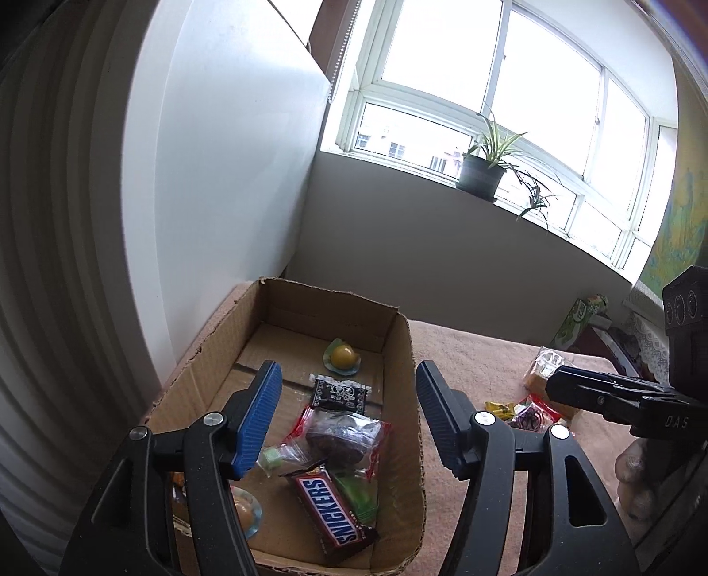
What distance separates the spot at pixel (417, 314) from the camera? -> The depth is 91.3 centimeters.
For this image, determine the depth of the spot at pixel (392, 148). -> The depth is 135.0 centimeters.
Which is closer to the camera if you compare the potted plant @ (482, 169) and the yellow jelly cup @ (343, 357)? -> The yellow jelly cup is closer to the camera.
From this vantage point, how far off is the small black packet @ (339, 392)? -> About 24.0 centimeters.
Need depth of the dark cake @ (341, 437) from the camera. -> About 17.7 centimeters.
